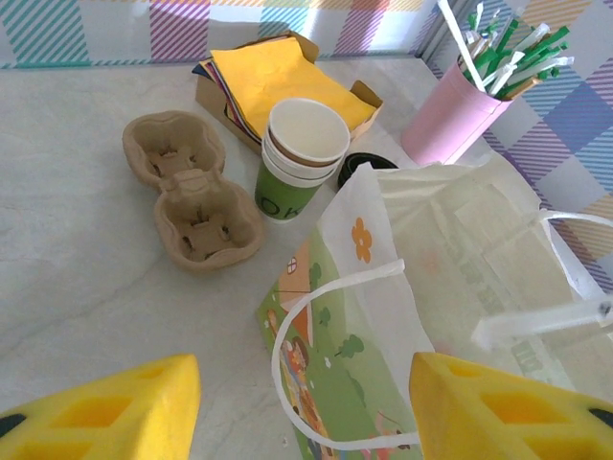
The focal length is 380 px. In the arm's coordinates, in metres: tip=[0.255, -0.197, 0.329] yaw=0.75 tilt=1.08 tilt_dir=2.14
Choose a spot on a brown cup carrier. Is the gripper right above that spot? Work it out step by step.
Brown cup carrier: at (209, 224)
Where the gripper would land: (193, 454)
Gap right in the image ≈ -0.018 m, after correcting for the viewing angle (in raw pixels, the point is right of the landing spot)
Gap up in the image ≈ 0.233 m
Image right, in the arm's axes = (cos(yaw), sin(yaw)) = (cos(0.75), sin(0.75)) = (0.732, 0.682)
Image up, in the arm's axes = (-sin(yaw), cos(yaw)) = (-0.682, 0.732)
Move = gap right · image right + gap up · image up = -0.018 · (0.732, 0.682) + 0.233 · (-0.682, 0.732) = (-0.172, 0.158) m
Target = tip + move = (0.255, -0.197) + (-0.172, 0.158) = (0.083, -0.039) m
Distance to move = √((-0.172)² + 0.158²) = 0.234 m
Lined up (within 0.02 m)? 0.234 ≥ 0.02, so no
